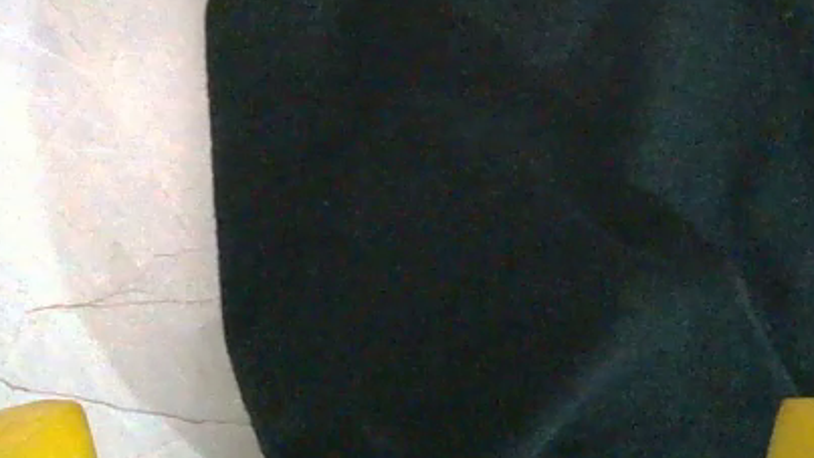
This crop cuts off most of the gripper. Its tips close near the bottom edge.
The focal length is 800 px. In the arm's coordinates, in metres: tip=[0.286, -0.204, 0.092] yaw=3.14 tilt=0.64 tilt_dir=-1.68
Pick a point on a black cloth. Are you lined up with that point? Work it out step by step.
Black cloth: pixel (645, 9)
Where the gripper would land if it went straight down: (403, 380)
Error right in the image ≈ 0.053 m
Error up in the image ≈ 0.078 m
Image right, in the arm's axes = (cos(yaw), sin(yaw)) = (cos(3.14), sin(3.14)) = (-1.000, 0.002)
Image up, in the arm's axes = (-sin(yaw), cos(yaw)) = (-0.002, -1.000)
Move = error right × image right + error up × image up = 0.053 × (-1.000, 0.002) + 0.078 × (-0.002, -1.000) = (-0.053, -0.078) m
Target = tip + move = (0.286, -0.204) + (-0.053, -0.078) = (0.233, -0.282) m
Length of the move = √((-0.053)² + (-0.078)²) = 0.094 m
Lined up (within 0.02 m)? 0.094 ≥ 0.02, so no
